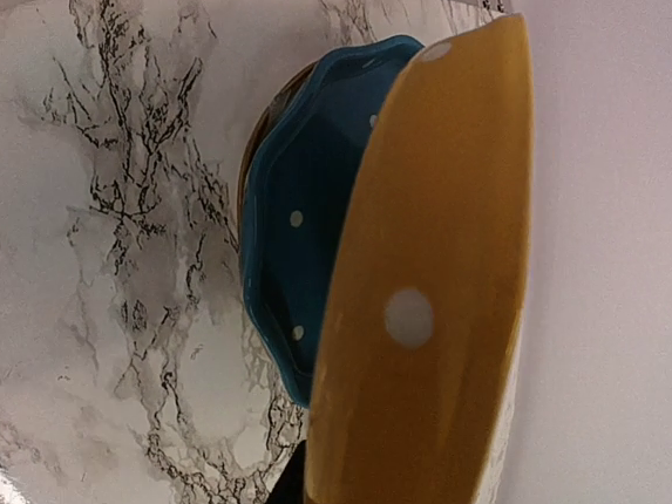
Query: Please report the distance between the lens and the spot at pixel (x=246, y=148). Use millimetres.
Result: 176 millimetres
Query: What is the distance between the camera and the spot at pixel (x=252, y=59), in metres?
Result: 0.171 metres
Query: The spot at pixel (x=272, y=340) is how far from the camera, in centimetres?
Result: 14.6 centimetres
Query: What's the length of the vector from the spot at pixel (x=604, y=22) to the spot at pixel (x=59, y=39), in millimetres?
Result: 412 millimetres
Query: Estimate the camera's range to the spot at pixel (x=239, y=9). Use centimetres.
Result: 16.0 centimetres
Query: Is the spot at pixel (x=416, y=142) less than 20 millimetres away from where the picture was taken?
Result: no
